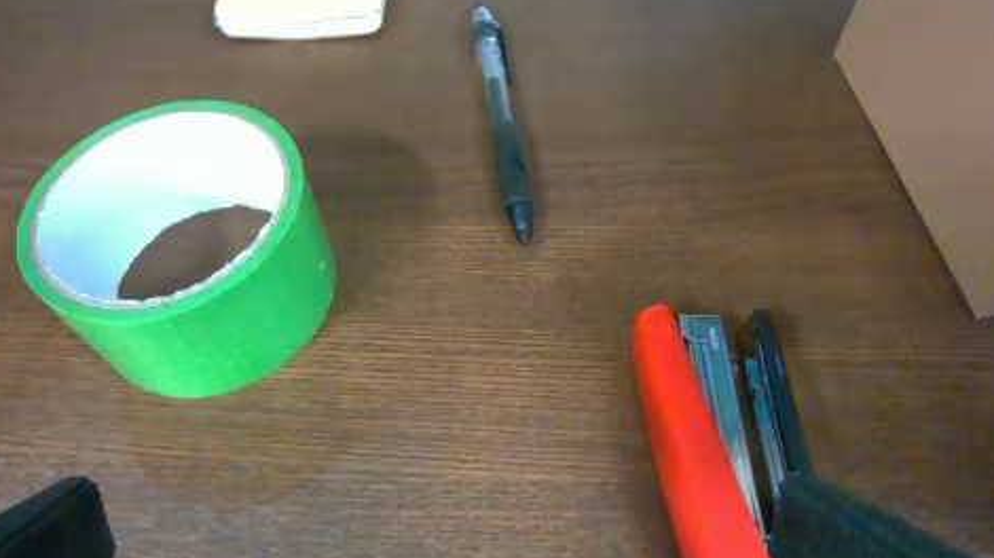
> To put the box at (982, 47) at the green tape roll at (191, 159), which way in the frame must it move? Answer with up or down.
down
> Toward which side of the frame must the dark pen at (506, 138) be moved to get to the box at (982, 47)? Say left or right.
right
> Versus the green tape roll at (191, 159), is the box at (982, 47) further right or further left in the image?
right
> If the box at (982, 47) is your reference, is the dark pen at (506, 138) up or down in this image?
down
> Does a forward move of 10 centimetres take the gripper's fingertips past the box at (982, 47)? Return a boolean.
False
